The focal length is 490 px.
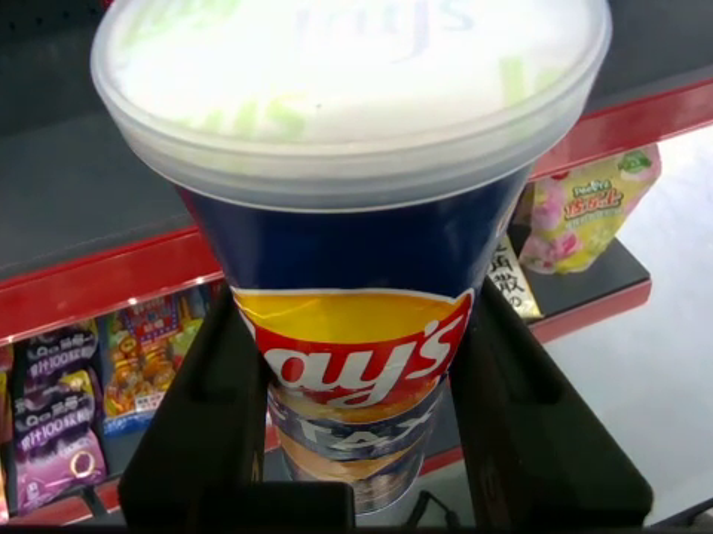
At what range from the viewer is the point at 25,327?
0.945ft

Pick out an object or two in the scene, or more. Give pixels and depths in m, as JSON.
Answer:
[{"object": "red shelf lip", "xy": [37, 303], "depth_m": 0.284}]

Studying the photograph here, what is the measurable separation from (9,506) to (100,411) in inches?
6.10

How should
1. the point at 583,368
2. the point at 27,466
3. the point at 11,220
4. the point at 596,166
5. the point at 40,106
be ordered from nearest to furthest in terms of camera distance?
the point at 11,220
the point at 40,106
the point at 27,466
the point at 596,166
the point at 583,368

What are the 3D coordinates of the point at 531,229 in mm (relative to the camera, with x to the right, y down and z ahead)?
(262, -56, 756)

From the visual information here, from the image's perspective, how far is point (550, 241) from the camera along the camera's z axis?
745 mm

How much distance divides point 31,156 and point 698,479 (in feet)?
4.834

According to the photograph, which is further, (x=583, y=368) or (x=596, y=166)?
(x=583, y=368)

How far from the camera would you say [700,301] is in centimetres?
146.0

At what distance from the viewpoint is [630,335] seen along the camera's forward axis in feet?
4.508

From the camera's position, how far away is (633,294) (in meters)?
0.804

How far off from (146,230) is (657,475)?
1.325m

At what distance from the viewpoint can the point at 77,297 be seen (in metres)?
0.291

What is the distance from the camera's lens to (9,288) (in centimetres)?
27.4

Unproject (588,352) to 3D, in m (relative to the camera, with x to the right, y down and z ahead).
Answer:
(0.613, 0.230, 1.328)

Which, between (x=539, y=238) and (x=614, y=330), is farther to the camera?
(x=614, y=330)

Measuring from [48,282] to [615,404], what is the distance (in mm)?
1331

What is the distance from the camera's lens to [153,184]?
1.053 feet
